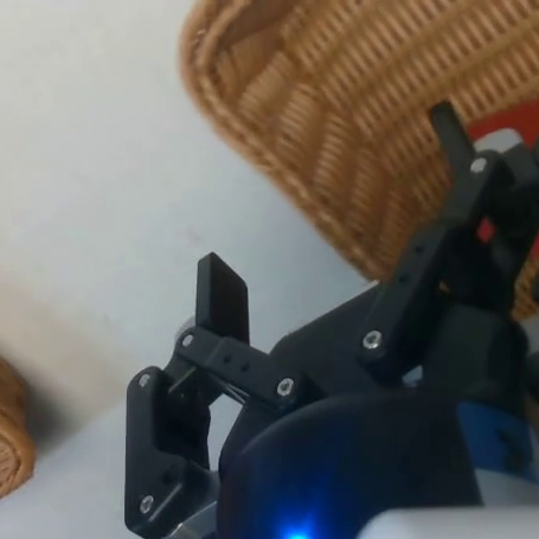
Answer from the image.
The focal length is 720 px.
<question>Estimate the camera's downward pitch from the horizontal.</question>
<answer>55°</answer>
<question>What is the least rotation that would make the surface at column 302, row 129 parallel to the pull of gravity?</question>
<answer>19°</answer>
